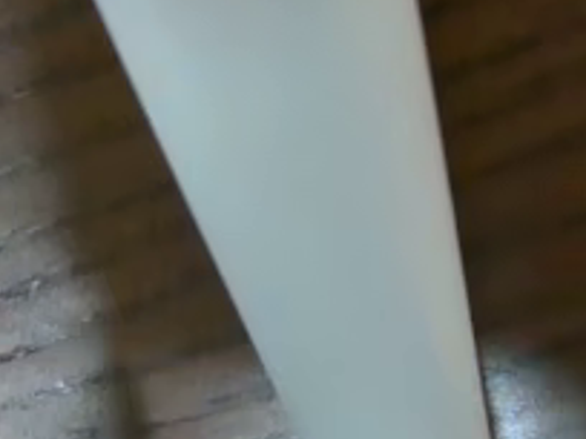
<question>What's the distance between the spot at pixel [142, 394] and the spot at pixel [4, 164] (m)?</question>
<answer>Taking depth into account, the spot at pixel [142, 394] and the spot at pixel [4, 164] are 0.024 m apart.</answer>
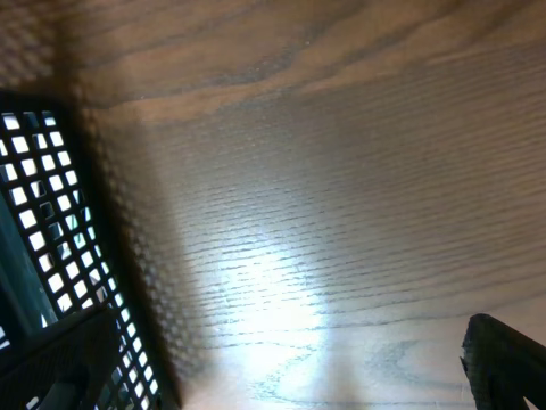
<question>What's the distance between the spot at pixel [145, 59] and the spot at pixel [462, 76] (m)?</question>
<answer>Taking depth into account, the spot at pixel [145, 59] and the spot at pixel [462, 76] are 0.188 m apart.</answer>
